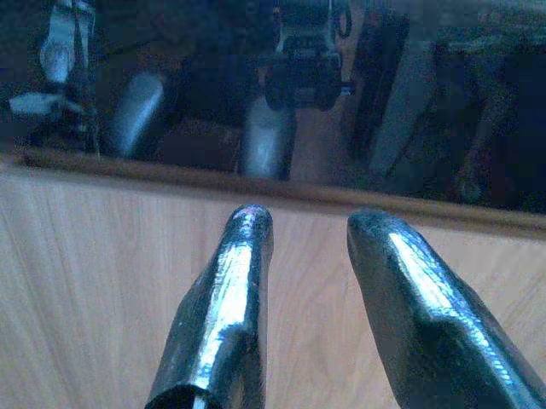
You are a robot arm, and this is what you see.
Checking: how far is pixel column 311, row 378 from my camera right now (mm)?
325 millimetres
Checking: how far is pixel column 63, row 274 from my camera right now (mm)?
270 millimetres
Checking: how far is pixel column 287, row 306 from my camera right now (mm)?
269 millimetres
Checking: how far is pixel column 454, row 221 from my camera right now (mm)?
217 millimetres
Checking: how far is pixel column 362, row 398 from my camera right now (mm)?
339 millimetres
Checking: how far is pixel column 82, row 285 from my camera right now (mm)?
275 millimetres
